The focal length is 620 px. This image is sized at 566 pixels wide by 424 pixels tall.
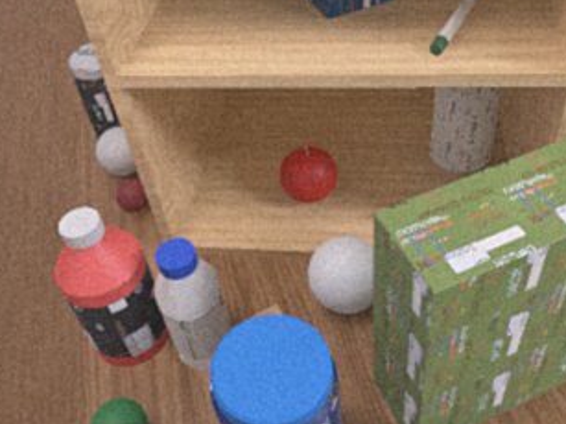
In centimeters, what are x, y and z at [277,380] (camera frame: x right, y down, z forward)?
(-0.3, 9.5, 35.3)

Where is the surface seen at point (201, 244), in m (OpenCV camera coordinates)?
(-0.081, 0.032, 0.615)

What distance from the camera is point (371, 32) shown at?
47.8 cm

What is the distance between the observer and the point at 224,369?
0.36 meters

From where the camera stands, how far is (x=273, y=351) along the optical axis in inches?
14.40

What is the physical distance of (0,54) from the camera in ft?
7.49

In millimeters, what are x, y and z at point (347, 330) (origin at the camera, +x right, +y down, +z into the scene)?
(56, 103, 543)

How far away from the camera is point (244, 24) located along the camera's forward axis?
0.51 m

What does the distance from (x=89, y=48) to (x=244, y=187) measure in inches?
9.54

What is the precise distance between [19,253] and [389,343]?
1.36m

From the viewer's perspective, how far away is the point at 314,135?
71.3cm

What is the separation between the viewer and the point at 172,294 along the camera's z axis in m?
0.47

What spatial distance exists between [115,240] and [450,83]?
275 mm

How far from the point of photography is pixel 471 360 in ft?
1.29

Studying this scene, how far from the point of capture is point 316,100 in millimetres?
759
